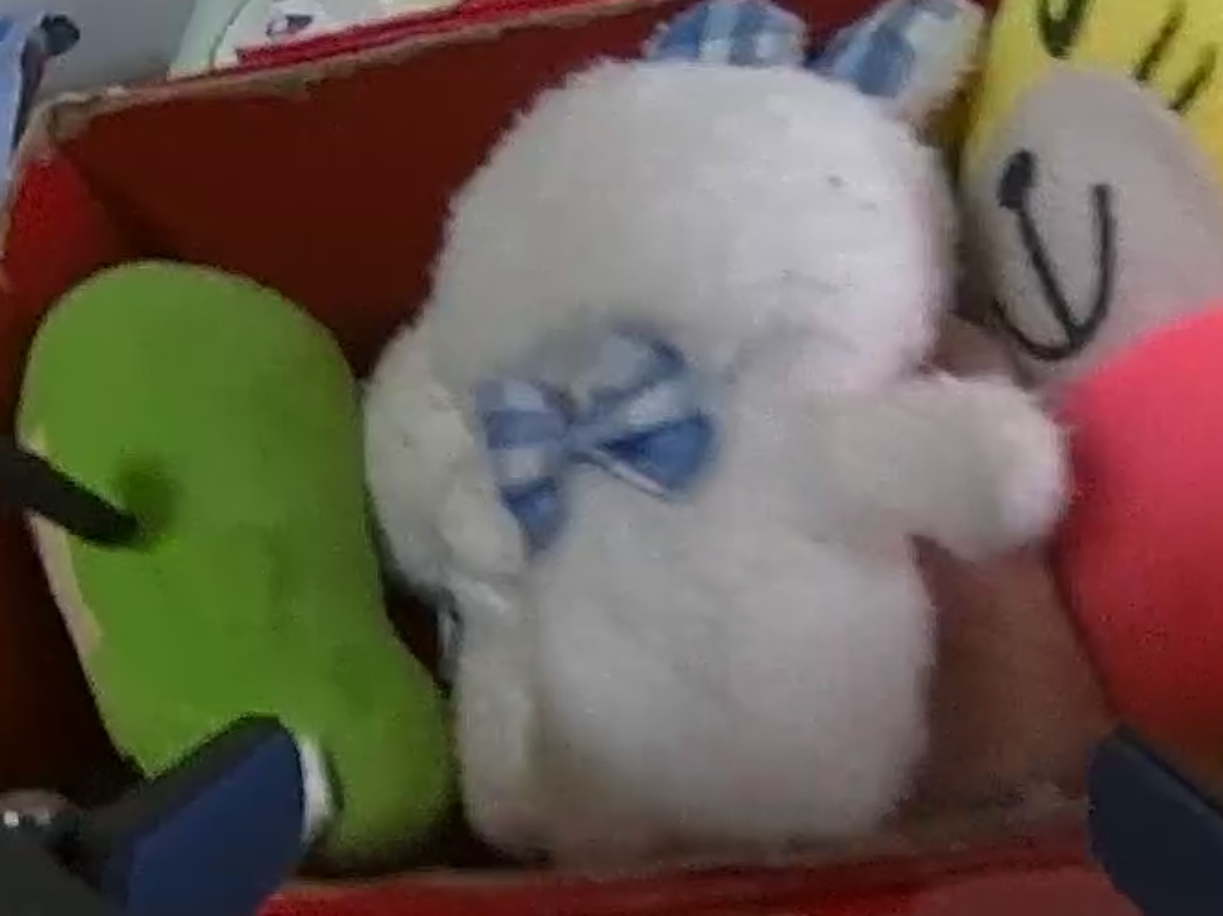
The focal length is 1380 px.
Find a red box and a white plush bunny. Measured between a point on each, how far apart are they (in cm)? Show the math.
Red box: pixel (304, 171), depth ≈ 31.6 cm
White plush bunny: pixel (665, 446), depth ≈ 18.8 cm
Difference in the image plane ≈ 11.0 cm
Depth difference = 31.6 − 18.8 = 12.8 cm
Distance = √(difference in the image plane² + depth difference²) = √(11.0² + 12.8²) = 16.9 cm
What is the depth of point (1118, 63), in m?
0.22
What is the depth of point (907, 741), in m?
0.17
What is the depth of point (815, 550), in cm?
18.0
